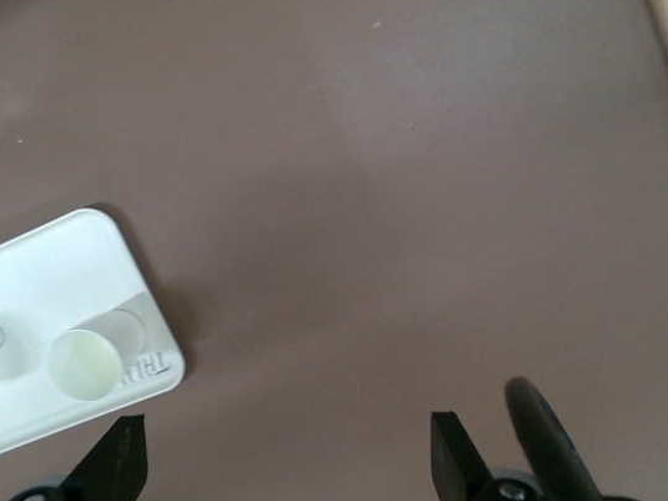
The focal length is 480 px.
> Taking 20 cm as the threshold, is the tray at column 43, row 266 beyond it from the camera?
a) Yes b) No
a
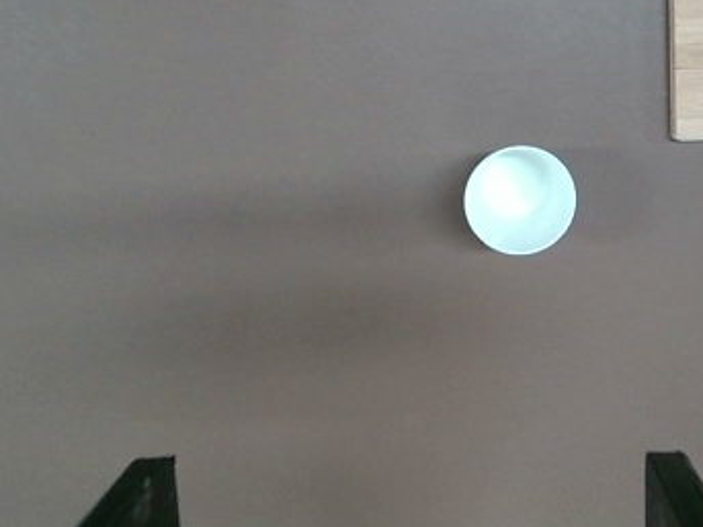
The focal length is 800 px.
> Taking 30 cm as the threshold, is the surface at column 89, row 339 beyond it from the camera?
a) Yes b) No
a
